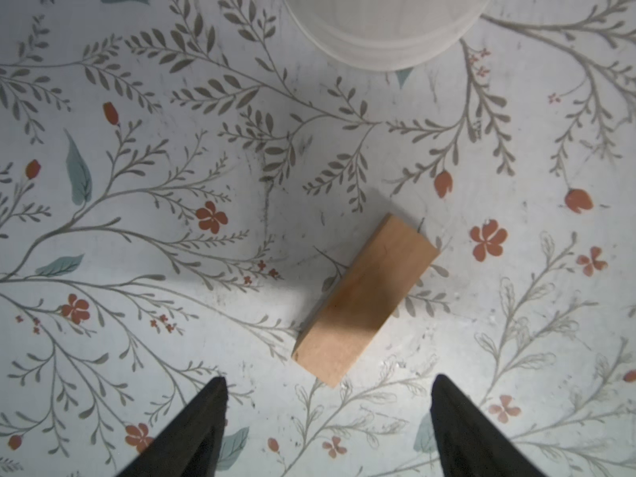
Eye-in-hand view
Input: In three-dimensional space, how far apart are point (311, 216) and the single tan block at (367, 300)?
(A) 23 mm
(B) 43 mm
Output: B
Input: What's the camera depth reading for the single tan block at (367, 300)?
(A) 31 mm
(B) 218 mm
(C) 59 mm
(D) 114 mm
Output: D
Input: Please determine how far apart point (316, 161) and point (346, 446) are.
(A) 221 mm
(B) 135 mm
Output: B
Input: Under 270 mm from the camera, point (332, 117)?
(A) No
(B) Yes
Output: B
